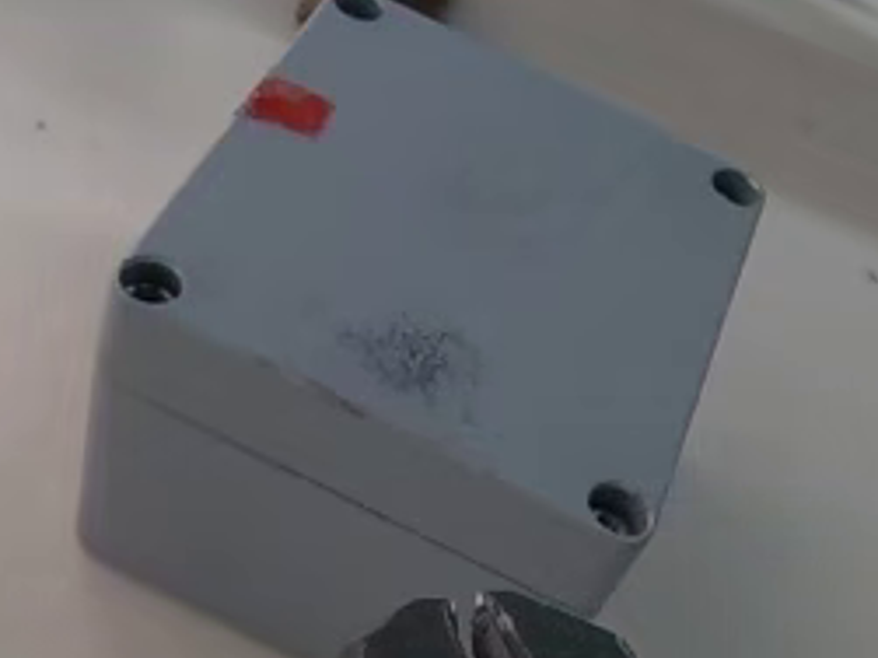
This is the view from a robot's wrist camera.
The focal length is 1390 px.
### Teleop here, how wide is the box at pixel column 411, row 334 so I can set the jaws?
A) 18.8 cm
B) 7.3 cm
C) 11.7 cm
B

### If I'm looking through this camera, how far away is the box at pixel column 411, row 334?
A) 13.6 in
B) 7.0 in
B

